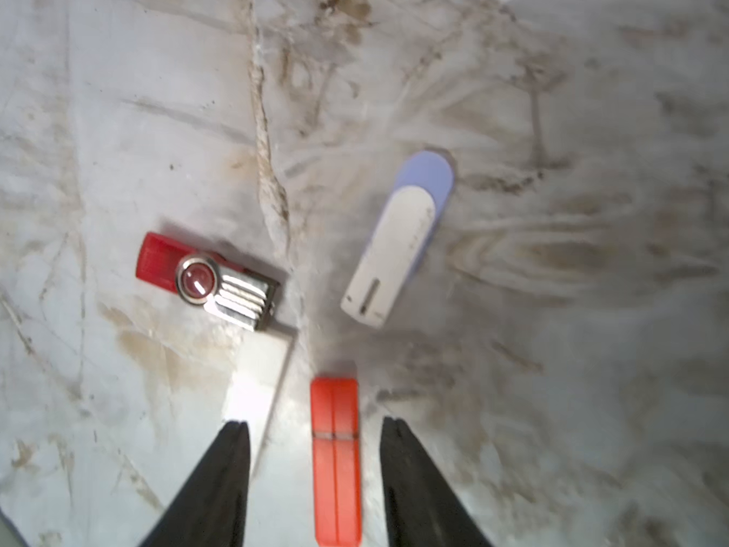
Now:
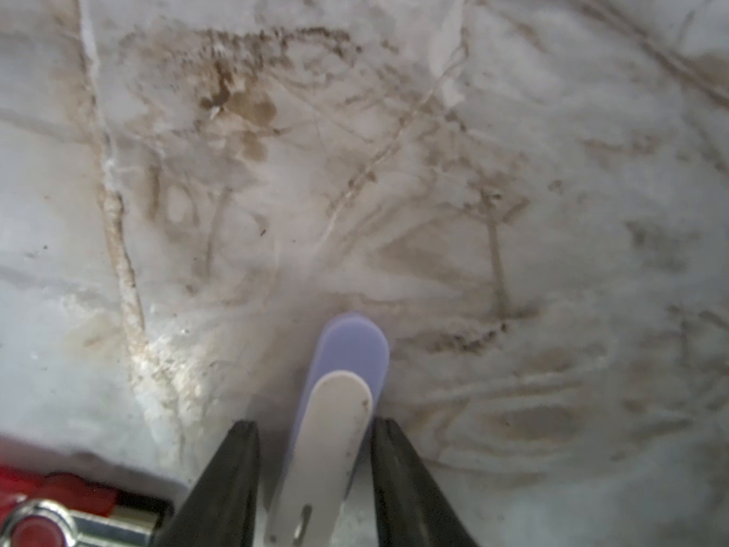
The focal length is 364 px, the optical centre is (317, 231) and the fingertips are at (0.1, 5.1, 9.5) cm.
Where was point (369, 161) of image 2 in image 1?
[436, 44]
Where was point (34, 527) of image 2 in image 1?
[197, 269]
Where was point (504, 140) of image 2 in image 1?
[547, 28]
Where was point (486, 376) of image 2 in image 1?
[523, 213]
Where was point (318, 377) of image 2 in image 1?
[397, 189]
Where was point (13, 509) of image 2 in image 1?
[185, 258]
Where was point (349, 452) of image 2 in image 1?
[412, 245]
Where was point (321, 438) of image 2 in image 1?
[393, 233]
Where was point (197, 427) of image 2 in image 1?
[299, 231]
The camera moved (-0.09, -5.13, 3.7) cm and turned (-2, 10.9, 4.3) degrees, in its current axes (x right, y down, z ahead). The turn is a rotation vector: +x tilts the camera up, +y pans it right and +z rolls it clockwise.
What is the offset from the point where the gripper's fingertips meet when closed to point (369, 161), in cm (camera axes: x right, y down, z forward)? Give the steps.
Same point in image 1: (436, 44)
Lens distortion: small, but non-square pixels can throw off triangulation
Depth ≈ 9.5 cm
Right of the camera = (x - centre x) · depth / focal length = (369 - 317) · 9.5 / 364 = 1.4 cm
Down from the camera = (y - centre y) · depth / focal length = (161 - 231) · 9.5 / 364 = -1.8 cm
Offset = (right, down, depth) - fingertips = (1.4, -1.8, 9.5) - (0.1, 5.1, 9.5) = (1.3, -6.9, 0.0) cm
Between the fingers? no
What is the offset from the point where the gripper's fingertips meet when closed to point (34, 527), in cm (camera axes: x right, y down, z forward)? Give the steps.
Same point in image 1: (197, 269)
Lens distortion: small
Without the rotation = (197, 269) rotated by (2, -10.9, -4.3) degrees = (118, 271)
Parallax in y = 271 - 527 = -256 px
Pixels from centre = 271 - 231 = 40 px
Depth = (focal length · move down - pixels from centre · move ahead) / parallax = (364 · (-5.13) - 40 · 3.7) / (-256) = (-1867.32 - 148) / (-256) = -2015.32 / (-256) = 7.9 cm
Right of the camera ≈ -6.1 cm
Down from the camera ≈ 6.0 cm
Offset = (right, down, depth) - fingertips = (-6.1, 6.0, 7.9) - (0.1, 5.1, 9.5) = (-6.2, 0.9, -1.6) cm
Between the fingers? no
